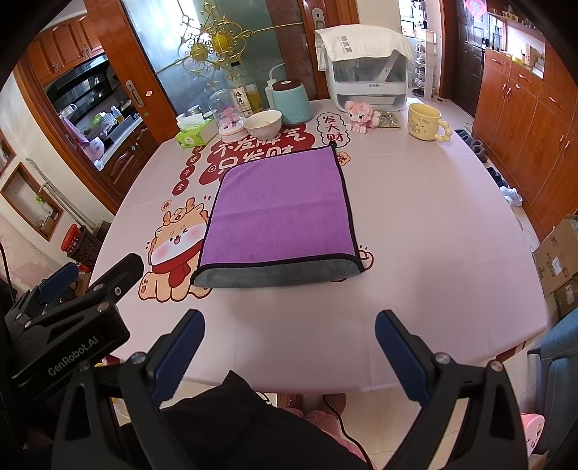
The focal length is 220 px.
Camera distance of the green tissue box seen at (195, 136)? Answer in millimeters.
Around 632 millimeters.

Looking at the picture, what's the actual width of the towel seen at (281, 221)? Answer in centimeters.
About 29.3 centimeters across.

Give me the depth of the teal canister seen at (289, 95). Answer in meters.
I'd estimate 0.522 meters.

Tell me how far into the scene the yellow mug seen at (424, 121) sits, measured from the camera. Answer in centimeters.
The depth is 41.8 centimeters.

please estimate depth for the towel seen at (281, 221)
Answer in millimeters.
413 millimeters from the camera.

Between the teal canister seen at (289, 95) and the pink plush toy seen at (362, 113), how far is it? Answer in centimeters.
Around 21.0 centimeters.

